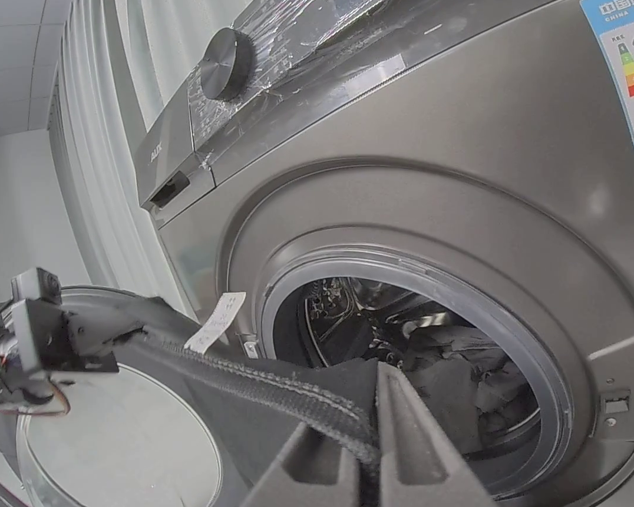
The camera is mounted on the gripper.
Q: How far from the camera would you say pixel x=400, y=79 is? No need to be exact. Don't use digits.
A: fifteen centimetres
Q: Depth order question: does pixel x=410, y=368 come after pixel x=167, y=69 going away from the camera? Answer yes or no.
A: no
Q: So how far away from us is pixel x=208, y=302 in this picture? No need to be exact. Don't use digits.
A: forty-two centimetres
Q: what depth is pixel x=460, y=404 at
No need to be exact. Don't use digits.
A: thirty-three centimetres
